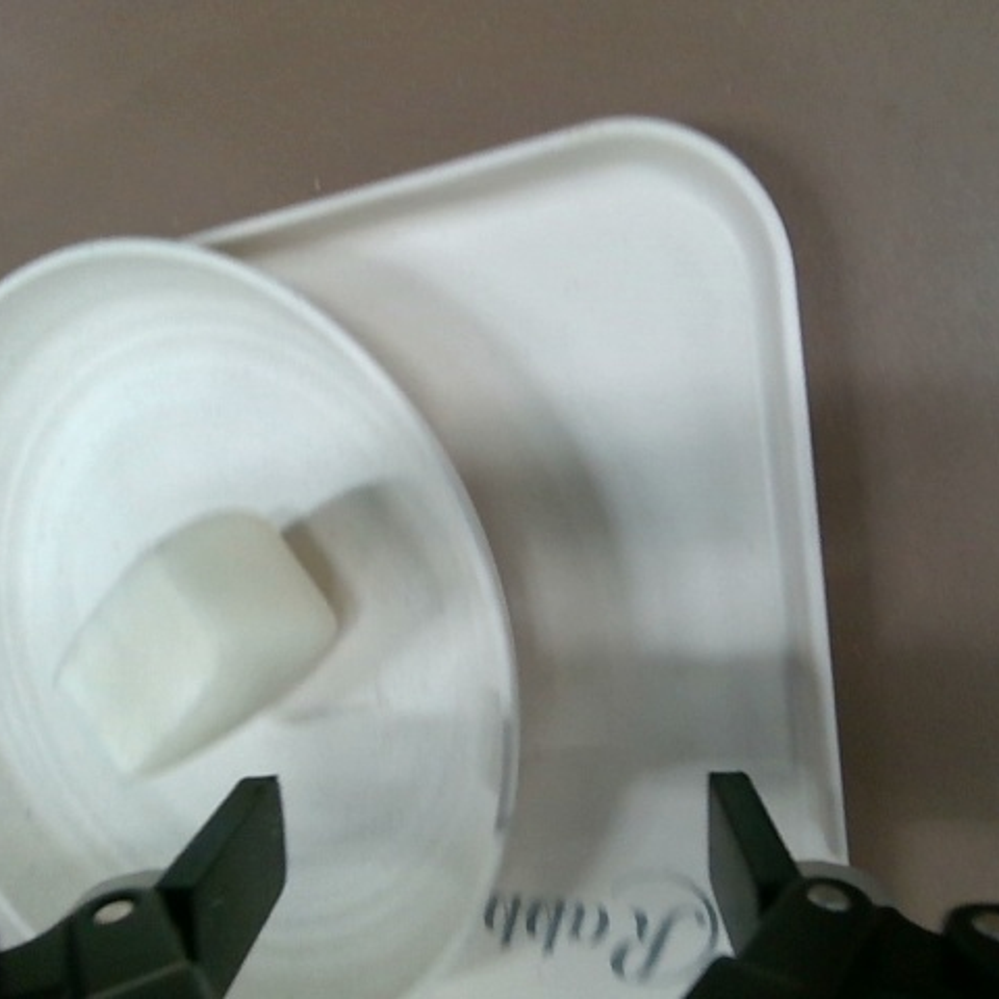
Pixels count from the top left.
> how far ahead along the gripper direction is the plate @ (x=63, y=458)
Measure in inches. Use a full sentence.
The remaining forward travel before the fingers are even with the plate @ (x=63, y=458) is 2.8 inches.
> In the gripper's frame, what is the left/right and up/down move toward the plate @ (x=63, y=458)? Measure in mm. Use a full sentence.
To line the gripper up with the plate @ (x=63, y=458) in its own frame, it should move 126 millimeters to the left and 65 millimeters up.
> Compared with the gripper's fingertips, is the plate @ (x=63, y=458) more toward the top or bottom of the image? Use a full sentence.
The plate @ (x=63, y=458) is nearer the top of the image than the gripper's fingertips.
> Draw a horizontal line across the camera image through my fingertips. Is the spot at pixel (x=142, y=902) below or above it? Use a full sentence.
The spot at pixel (x=142, y=902) appears below the fingertips in the camera image.
